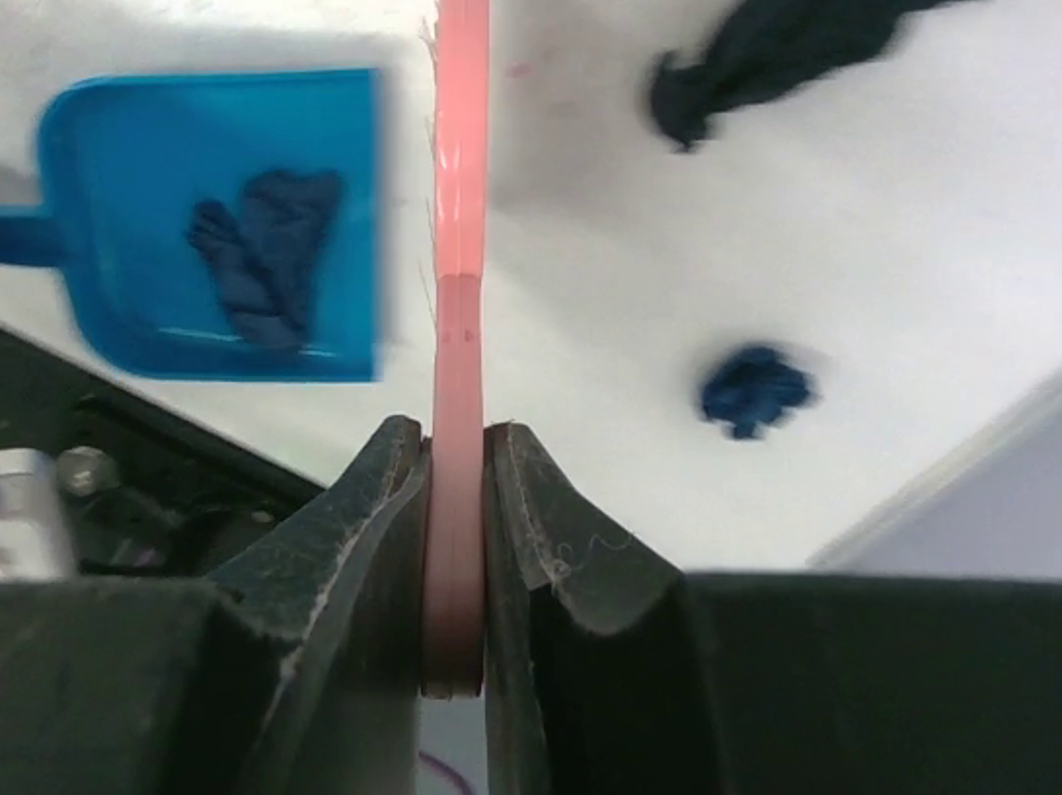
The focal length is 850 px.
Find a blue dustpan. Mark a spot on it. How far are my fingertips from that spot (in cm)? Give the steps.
Where the fingertips would meet: pixel (453, 430), depth ~ 14.9 cm
Blue dustpan: pixel (152, 143), depth ~ 31.4 cm
Ahead = object depth - fingertip depth = 31.4 - 14.9 = 16.5 cm
Right of the fingertips ~ -11.5 cm
Down from the fingertips ~ -8.6 cm
Distance = sqrt(ahead**2 + right**2 + down**2) = sqrt(16.5**2 + (-11.5)**2 + (-8.6)**2) = 21.9 cm
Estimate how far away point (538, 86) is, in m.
0.297
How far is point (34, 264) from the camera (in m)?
0.304
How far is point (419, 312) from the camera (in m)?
0.351
